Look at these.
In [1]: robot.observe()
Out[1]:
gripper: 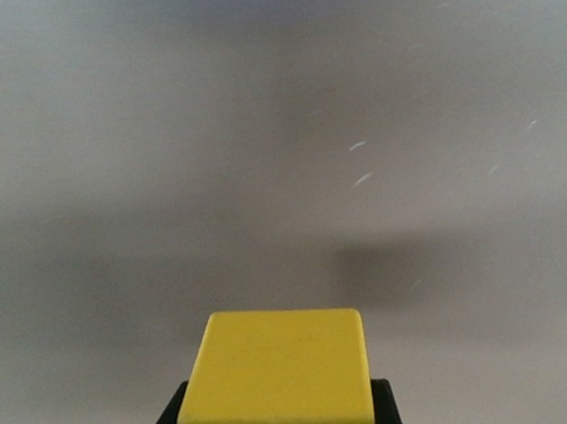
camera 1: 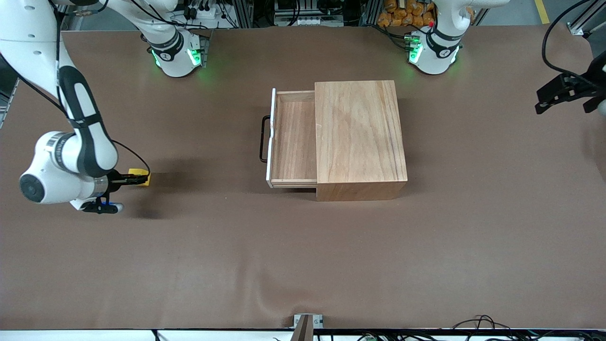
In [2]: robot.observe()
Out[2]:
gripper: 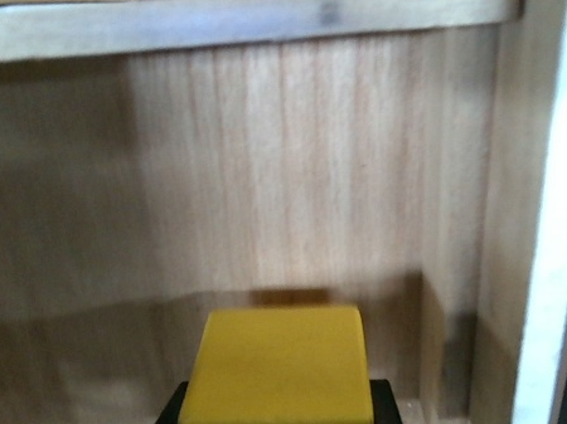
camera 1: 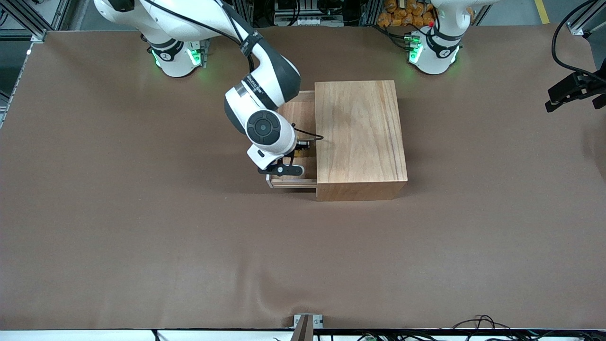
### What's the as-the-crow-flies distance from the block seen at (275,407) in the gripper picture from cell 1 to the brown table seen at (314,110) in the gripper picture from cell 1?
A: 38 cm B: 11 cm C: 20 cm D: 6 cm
B

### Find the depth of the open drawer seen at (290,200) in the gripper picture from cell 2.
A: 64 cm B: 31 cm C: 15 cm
C

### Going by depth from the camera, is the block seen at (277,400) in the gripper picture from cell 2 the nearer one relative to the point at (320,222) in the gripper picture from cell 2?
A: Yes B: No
A

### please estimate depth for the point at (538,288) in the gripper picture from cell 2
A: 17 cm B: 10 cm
B

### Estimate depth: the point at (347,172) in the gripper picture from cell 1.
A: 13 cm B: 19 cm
B

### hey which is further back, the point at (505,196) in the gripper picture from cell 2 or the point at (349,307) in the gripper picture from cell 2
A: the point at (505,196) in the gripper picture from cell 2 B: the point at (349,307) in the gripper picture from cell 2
B

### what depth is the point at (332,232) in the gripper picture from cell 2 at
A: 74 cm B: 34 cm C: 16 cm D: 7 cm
C

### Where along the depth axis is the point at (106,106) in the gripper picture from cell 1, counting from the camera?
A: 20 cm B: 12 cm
A

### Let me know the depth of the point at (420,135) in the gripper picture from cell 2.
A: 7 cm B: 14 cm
B

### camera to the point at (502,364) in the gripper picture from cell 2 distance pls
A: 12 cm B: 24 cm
A

